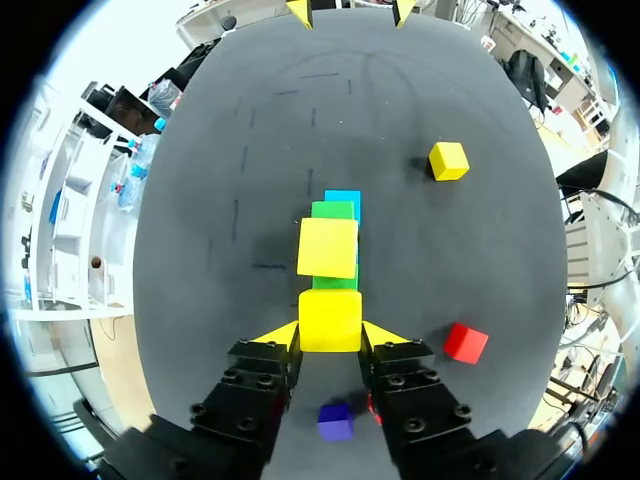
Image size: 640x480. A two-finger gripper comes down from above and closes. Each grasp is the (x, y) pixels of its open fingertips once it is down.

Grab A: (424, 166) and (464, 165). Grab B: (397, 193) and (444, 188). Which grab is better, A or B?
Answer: A

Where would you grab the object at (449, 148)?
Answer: [[430, 138], [455, 197]]

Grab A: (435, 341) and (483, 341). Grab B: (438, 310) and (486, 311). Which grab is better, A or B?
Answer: A

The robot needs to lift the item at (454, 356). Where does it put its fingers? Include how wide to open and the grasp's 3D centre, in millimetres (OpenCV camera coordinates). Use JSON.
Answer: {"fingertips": [[451, 370], [482, 315]], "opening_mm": 65, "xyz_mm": [141, 101, 163]}

